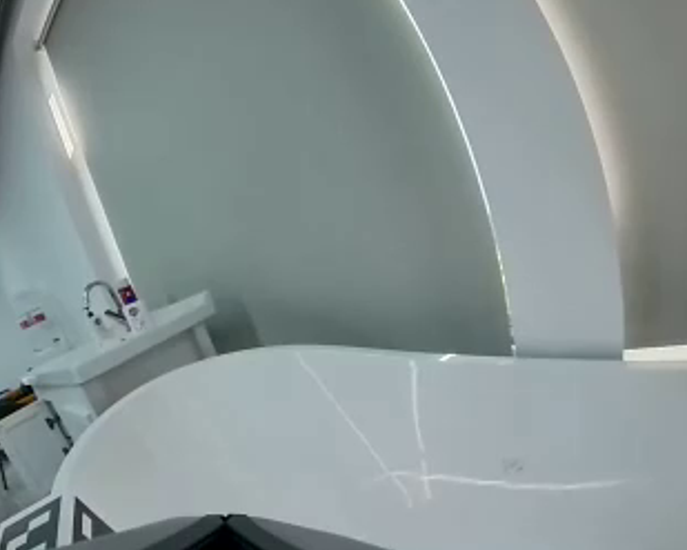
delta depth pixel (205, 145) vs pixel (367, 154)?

19.8 cm

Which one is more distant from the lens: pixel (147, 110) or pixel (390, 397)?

pixel (147, 110)

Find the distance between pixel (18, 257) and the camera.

197.2 cm

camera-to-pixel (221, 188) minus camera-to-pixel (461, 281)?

23.8 cm

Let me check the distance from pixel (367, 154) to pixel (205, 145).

55.3 cm

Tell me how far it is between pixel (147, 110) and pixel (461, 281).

121.7 cm

